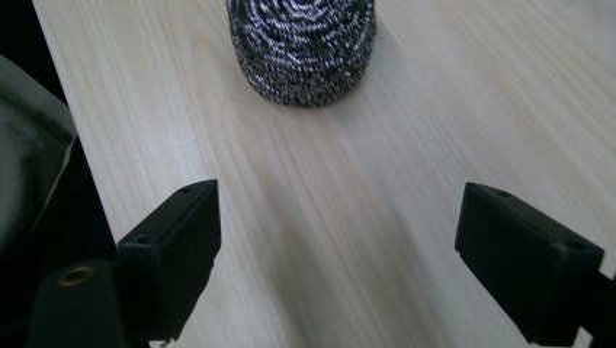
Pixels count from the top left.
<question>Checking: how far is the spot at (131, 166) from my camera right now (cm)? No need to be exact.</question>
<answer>14 centimeters</answer>
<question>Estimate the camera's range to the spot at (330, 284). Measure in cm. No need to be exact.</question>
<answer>13 centimeters</answer>
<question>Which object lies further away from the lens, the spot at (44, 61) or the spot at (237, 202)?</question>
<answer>The spot at (44, 61)</answer>
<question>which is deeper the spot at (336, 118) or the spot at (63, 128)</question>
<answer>The spot at (63, 128)</answer>
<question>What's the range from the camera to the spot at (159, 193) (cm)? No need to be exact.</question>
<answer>14 centimeters</answer>
